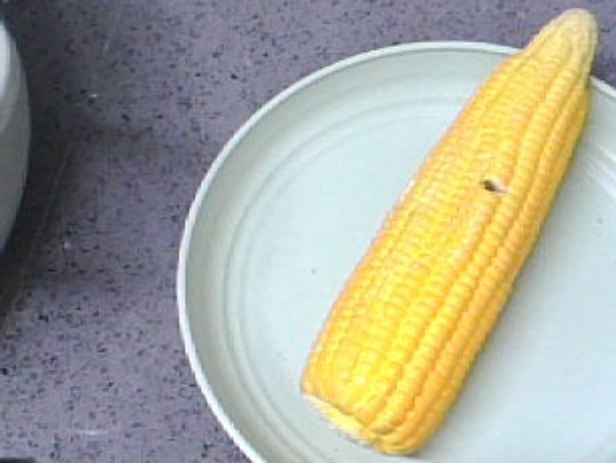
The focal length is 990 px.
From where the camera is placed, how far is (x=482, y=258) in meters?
0.33

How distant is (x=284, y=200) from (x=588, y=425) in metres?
0.14

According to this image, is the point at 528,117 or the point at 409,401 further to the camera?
the point at 528,117

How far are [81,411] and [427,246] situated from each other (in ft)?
0.47

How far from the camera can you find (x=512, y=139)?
34.2 cm

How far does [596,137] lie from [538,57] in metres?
0.04

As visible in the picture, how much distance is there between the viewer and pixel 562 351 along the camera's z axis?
0.36 metres

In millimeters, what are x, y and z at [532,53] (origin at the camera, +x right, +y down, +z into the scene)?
(81, -64, 365)

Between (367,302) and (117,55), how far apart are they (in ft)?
0.60

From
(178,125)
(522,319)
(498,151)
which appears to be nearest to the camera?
(498,151)

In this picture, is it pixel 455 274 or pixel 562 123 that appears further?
pixel 562 123

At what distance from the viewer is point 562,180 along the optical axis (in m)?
0.39

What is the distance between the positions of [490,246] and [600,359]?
0.07 m

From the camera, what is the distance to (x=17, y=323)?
1.260ft

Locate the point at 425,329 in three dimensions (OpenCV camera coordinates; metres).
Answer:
(0.038, 0.031, 0.319)

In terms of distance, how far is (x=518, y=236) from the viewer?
1.097ft

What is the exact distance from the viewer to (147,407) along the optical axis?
1.200ft

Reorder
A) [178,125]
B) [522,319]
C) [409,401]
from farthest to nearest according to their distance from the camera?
[178,125]
[522,319]
[409,401]

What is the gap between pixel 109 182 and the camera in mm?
412

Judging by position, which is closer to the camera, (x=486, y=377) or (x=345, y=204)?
(x=486, y=377)

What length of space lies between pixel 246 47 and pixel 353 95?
0.07 metres

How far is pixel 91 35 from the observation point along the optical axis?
17.58 inches

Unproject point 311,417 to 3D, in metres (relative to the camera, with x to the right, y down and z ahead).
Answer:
(0.001, 0.066, 0.351)
